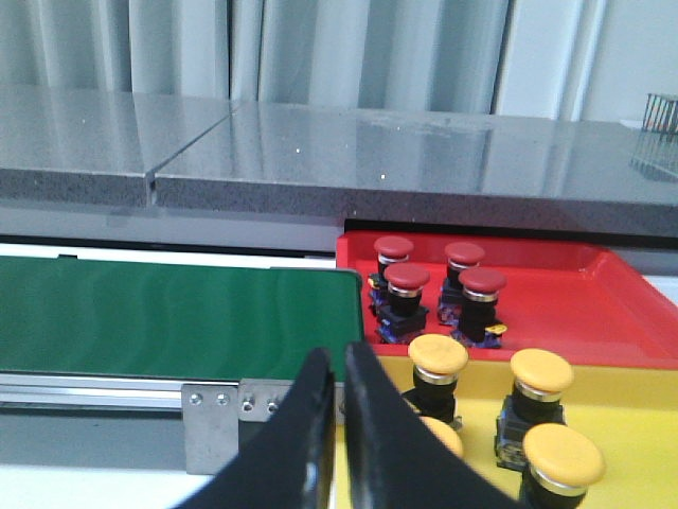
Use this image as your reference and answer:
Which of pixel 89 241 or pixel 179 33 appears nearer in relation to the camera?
pixel 89 241

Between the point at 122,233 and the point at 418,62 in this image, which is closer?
the point at 122,233

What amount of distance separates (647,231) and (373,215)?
1.029 ft

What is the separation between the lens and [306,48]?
4.032 ft

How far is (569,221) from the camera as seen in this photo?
1.962 ft

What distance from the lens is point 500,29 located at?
3.843 feet

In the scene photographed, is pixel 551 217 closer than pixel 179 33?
Yes

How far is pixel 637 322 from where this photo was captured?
20.53 inches

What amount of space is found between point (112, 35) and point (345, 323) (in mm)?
1085

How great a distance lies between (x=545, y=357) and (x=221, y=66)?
41.73 inches

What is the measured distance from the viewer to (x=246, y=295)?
402 mm

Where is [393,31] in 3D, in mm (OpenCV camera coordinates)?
(133, -487, 1212)

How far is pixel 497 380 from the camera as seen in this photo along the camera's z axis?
403mm

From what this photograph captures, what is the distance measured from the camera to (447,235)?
24.35 inches

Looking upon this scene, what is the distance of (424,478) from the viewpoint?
6.6 cm

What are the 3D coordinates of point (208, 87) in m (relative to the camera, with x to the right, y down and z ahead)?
(-0.294, -0.356, 1.206)

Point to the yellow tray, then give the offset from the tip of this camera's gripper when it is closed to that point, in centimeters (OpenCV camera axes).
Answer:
[626,415], offset (21.7, 9.9, 28.2)

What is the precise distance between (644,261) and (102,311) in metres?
0.592

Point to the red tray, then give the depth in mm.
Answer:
(593, 308), 553 mm
